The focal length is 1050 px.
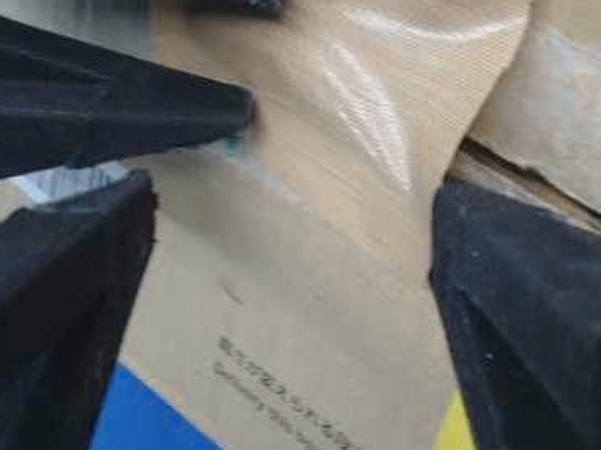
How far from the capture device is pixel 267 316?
0.190m

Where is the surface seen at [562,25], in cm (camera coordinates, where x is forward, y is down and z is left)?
(13.3, -2.5, -3.3)

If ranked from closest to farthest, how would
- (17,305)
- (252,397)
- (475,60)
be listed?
(17,305)
(475,60)
(252,397)

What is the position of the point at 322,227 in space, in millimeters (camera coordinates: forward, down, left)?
(173, 0, -4)

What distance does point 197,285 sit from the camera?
20.0 cm

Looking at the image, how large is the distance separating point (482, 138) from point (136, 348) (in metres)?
0.105

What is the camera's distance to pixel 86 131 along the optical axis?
14.6 centimetres

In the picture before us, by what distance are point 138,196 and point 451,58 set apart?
46 mm

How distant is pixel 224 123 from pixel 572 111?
0.051m

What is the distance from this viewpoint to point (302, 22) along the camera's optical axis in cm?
15.5

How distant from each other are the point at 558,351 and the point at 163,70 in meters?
0.090

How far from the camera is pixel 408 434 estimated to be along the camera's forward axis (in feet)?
0.582

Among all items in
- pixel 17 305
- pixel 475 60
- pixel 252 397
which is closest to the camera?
pixel 17 305

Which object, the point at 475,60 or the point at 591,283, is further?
the point at 475,60

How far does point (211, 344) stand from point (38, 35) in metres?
0.071

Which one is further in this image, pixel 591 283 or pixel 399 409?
pixel 399 409

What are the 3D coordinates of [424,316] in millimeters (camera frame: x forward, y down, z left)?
(165, 14, -19)

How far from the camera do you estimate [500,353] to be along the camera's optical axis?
126mm

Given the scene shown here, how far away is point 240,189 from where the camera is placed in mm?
181

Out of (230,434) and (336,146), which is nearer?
(336,146)

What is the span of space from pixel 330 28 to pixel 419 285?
40mm

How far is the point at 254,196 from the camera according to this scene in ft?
0.591

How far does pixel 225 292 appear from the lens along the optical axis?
19.5 centimetres
